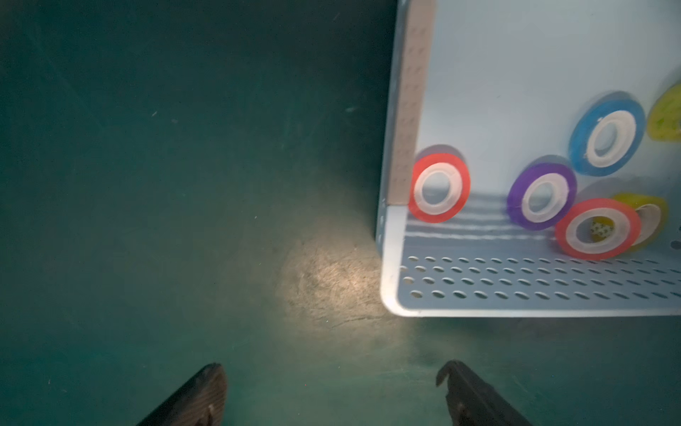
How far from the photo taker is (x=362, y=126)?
189mm

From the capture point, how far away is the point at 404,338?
0.867 feet

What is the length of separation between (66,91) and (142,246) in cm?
11.9

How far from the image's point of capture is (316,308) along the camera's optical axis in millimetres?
244

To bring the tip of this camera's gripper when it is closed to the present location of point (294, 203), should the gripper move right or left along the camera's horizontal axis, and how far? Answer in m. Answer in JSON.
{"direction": "left", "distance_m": 0.037}

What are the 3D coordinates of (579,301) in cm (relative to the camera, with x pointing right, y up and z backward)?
(18.0, -5.3, -17.6)

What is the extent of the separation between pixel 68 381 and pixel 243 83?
1.161 ft

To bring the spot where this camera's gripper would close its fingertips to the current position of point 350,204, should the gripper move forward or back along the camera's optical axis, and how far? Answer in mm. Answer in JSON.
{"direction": "forward", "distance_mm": 115}

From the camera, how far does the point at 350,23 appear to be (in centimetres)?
16.6

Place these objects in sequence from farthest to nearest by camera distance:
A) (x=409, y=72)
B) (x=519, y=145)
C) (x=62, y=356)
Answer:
(x=62, y=356) → (x=519, y=145) → (x=409, y=72)

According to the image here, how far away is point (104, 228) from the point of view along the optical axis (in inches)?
8.11

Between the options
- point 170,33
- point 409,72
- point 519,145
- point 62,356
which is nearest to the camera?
point 409,72

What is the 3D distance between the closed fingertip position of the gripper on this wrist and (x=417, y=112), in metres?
0.106

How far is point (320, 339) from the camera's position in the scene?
257 millimetres

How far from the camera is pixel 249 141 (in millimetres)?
189

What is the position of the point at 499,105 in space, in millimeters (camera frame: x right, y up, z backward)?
(129, 88, -188)

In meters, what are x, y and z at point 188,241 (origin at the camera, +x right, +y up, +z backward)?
(-0.133, -0.014, -0.214)

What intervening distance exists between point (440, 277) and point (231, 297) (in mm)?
193

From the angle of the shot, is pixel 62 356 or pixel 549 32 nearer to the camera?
pixel 549 32

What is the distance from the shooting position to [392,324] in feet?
0.842

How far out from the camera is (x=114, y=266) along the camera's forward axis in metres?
0.218

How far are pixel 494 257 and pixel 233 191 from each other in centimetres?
23.9

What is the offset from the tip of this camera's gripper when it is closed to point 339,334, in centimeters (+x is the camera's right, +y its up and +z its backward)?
(0.2, -6.1, -16.2)

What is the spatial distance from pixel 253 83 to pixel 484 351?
0.347 meters

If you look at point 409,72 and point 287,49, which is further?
point 287,49

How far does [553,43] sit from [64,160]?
0.381 meters
